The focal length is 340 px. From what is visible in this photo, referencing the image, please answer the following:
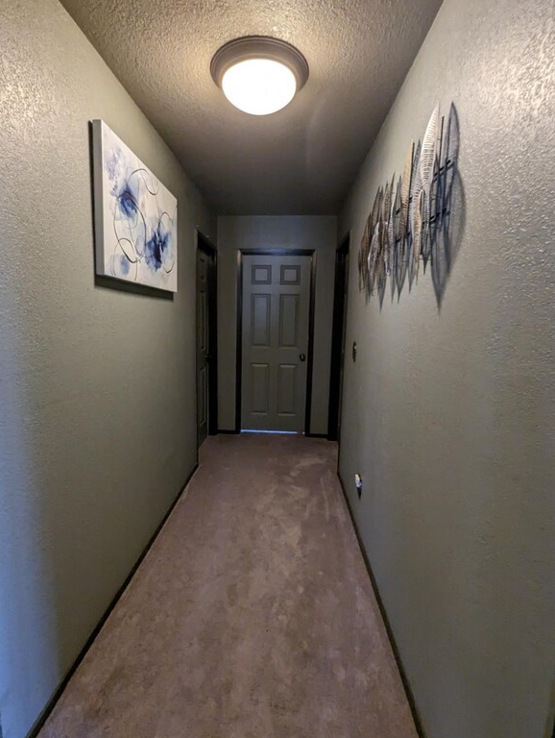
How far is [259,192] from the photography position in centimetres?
279

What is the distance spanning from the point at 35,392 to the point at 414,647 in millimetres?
1531

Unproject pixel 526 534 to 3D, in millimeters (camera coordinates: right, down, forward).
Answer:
(476, 315, 673)

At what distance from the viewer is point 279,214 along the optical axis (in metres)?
3.43

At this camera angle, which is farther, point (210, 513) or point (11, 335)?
point (210, 513)

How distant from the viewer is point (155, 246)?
1.78 metres

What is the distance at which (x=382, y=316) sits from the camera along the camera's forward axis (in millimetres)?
1707

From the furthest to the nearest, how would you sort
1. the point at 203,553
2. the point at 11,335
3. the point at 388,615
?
the point at 203,553, the point at 388,615, the point at 11,335

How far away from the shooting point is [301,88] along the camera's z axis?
4.69 ft

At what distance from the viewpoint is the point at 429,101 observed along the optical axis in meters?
1.14

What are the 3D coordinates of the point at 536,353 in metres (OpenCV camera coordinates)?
(0.49, -0.03, 0.65)

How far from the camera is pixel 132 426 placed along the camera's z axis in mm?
1709

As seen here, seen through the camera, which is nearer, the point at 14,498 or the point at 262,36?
the point at 14,498

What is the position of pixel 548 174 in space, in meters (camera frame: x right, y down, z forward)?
(0.49, -0.36, 0.61)

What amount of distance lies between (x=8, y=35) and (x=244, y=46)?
74cm

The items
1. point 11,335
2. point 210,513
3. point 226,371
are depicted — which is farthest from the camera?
point 226,371

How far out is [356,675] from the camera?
135 cm

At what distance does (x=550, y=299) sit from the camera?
611 millimetres

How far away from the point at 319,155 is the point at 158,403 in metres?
1.84

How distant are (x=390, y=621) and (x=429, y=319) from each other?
128 cm

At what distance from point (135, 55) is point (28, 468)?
61.4 inches

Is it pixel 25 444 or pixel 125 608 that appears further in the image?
pixel 125 608

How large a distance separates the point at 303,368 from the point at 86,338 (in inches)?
107
